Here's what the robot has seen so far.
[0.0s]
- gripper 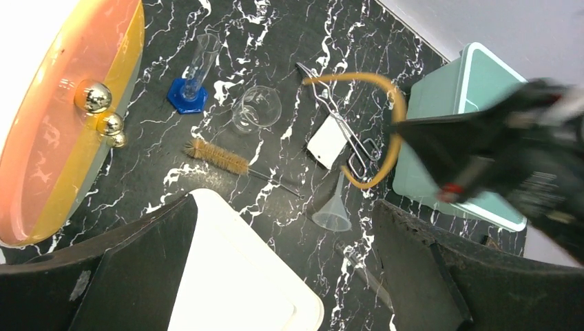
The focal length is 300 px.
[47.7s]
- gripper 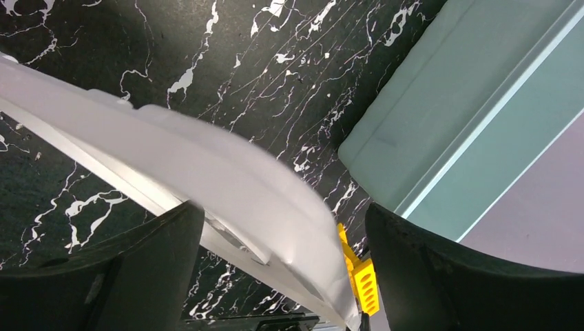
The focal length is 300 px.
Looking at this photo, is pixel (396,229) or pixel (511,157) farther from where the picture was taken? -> pixel (511,157)
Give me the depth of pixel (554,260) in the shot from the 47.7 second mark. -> 61.7 centimetres
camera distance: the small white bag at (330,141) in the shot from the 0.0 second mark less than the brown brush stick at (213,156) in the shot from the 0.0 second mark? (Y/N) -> N
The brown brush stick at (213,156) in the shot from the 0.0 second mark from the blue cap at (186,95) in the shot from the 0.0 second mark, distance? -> 9.3 centimetres
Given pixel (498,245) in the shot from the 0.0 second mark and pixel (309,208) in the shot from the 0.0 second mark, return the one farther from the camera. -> pixel (498,245) in the shot from the 0.0 second mark
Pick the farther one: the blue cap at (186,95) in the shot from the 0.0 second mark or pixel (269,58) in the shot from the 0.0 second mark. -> pixel (269,58) in the shot from the 0.0 second mark
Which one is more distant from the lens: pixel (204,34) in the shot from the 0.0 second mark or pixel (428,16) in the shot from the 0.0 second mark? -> pixel (428,16) in the shot from the 0.0 second mark
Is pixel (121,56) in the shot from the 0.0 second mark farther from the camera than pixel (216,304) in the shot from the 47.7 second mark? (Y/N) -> N
